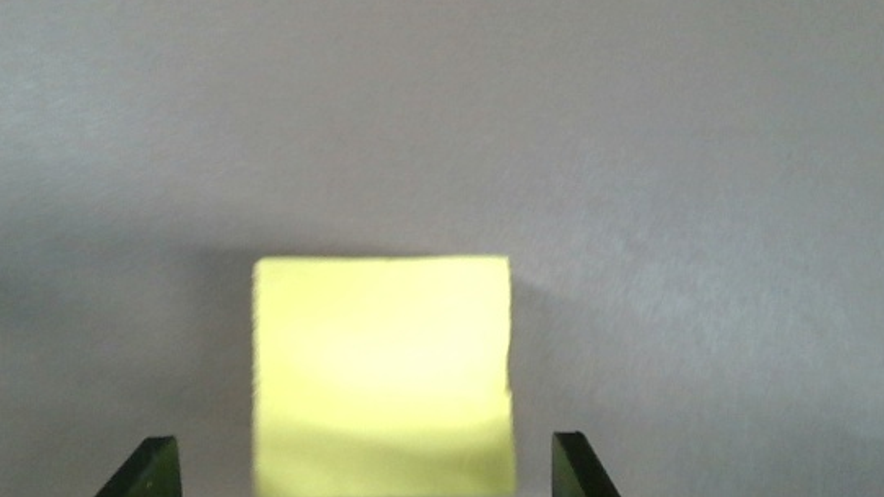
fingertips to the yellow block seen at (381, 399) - 0.7 inches
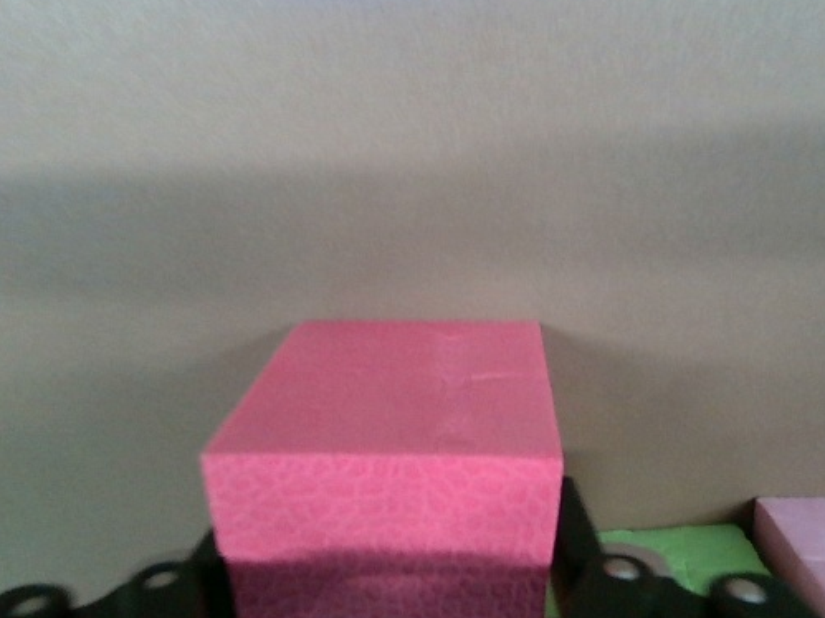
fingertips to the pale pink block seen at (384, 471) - 2.7 inches
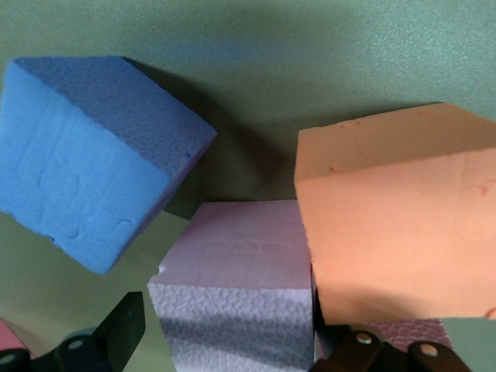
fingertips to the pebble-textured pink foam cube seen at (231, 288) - 2.6 inches
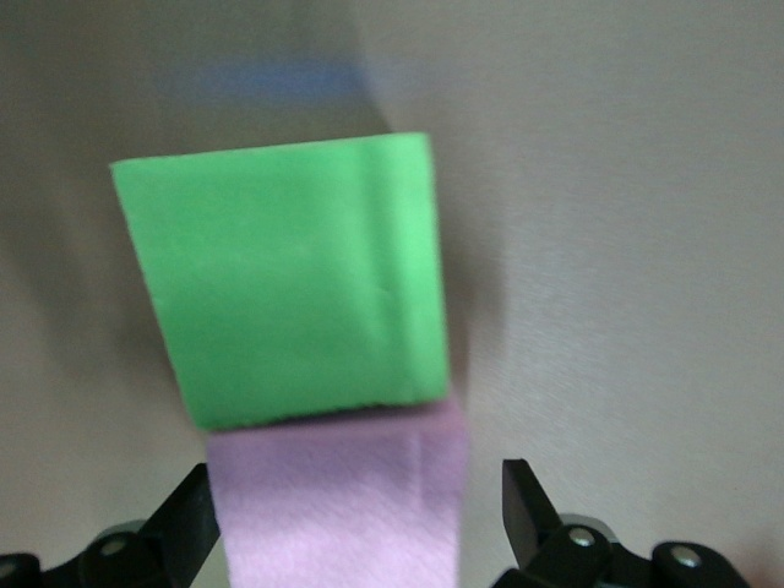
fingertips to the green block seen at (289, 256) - 3.8 inches
